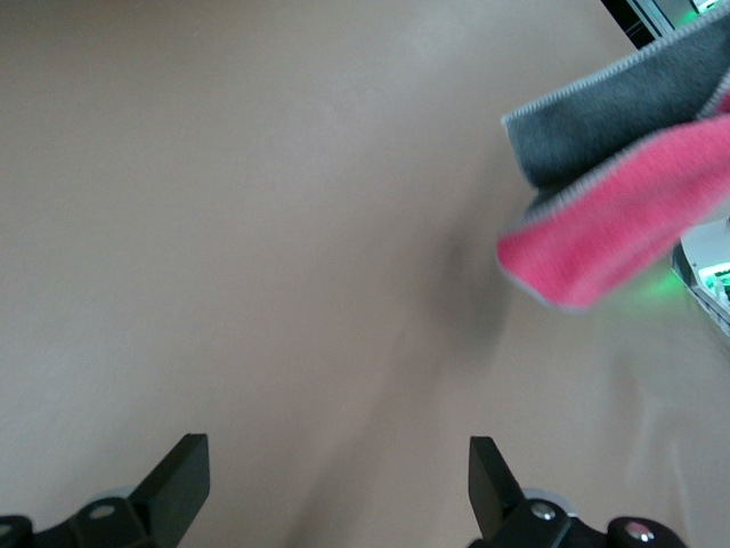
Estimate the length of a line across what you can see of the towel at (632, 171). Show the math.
Actual size ≈ 12.5 cm
Edges: (585, 77), (671, 246)
Size in pixels = √((671 − 585)² + (246 − 77)²) = 190 px
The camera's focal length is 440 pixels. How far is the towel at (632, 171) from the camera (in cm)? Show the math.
Distance from the camera = focal length × actual size / size in pixels = 440 × 12.5 / 190 = 28.9 cm
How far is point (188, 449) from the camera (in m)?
0.139
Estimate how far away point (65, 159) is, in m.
0.321
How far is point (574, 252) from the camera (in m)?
0.285
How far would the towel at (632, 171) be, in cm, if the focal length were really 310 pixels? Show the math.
Distance from the camera = focal length × actual size / size in pixels = 310 × 12.5 / 190 = 20.4 cm
